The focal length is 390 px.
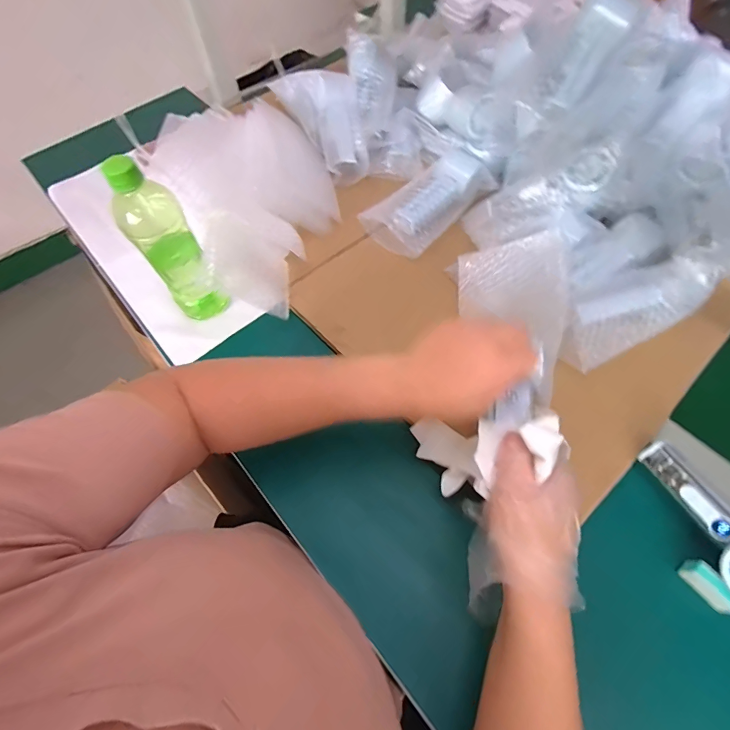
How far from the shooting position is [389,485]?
408 millimetres

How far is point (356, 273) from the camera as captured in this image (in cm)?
55.5

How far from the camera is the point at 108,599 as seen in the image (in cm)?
19.8

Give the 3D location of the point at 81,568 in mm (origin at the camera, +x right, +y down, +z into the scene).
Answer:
(-144, 103, 200)

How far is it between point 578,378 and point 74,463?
0.466 m

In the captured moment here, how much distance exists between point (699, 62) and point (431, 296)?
44.7cm

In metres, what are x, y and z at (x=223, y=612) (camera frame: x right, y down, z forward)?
(-0.080, 0.139, 0.221)

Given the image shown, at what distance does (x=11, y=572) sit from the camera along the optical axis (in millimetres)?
174

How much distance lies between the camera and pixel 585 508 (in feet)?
1.272

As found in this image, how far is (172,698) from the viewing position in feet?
0.603

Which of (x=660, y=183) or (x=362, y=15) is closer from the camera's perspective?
(x=660, y=183)

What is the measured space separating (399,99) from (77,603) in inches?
28.48

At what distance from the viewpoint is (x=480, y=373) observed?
0.317 m

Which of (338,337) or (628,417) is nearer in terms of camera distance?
(628,417)

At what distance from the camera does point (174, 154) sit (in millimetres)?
578

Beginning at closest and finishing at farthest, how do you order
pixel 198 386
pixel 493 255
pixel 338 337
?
pixel 198 386, pixel 493 255, pixel 338 337

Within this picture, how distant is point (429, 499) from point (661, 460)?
233mm

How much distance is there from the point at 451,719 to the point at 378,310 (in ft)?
1.395

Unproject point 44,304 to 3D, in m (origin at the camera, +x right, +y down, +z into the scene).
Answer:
(-1.135, -0.213, 1.396)

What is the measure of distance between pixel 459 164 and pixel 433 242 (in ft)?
0.426

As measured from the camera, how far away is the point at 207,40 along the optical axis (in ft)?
2.524

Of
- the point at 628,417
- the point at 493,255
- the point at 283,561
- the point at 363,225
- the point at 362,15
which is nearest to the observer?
the point at 283,561

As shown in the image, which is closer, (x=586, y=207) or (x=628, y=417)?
(x=628, y=417)
